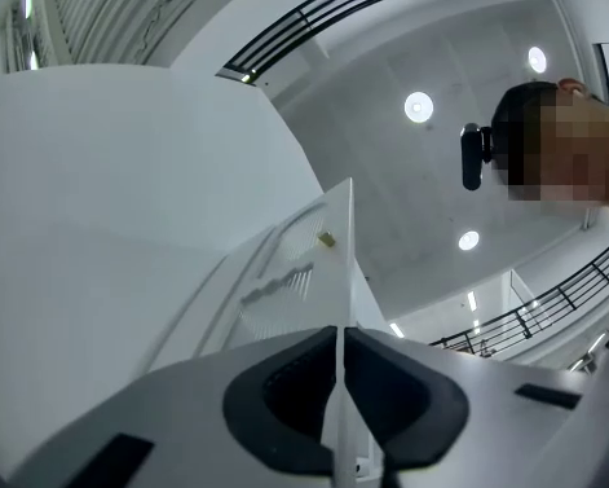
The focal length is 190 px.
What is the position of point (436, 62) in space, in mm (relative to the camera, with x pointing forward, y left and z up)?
(2544, -2590, 3838)

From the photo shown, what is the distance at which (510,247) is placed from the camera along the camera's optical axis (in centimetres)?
376.7

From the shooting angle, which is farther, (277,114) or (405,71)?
(405,71)

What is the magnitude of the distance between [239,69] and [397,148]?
12.240ft

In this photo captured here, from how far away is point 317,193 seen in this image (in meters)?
1.956

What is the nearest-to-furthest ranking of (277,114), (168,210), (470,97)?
(168,210) < (277,114) < (470,97)

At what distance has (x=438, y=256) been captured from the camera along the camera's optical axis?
500.8 cm

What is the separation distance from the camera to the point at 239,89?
56.14 inches

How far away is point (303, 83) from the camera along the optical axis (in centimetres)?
269.1

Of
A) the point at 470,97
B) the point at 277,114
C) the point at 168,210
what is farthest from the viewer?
the point at 470,97

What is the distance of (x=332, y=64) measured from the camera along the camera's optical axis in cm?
242.4

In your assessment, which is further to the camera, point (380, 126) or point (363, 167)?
point (363, 167)

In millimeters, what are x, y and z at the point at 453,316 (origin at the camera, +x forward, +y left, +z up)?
(5648, -5276, -2752)

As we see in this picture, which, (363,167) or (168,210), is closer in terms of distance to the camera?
(168,210)

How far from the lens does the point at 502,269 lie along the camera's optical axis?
3812 mm

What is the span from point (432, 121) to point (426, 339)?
25.501 feet

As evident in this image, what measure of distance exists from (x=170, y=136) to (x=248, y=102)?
3.547 ft

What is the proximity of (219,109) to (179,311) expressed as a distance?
1199 millimetres

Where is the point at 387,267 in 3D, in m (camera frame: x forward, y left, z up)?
(5.756, -2.573, -0.758)

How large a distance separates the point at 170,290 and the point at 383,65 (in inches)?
194.42

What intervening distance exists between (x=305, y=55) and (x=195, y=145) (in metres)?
3.704

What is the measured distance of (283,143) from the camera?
177.9 cm

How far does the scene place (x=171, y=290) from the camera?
54.6 cm
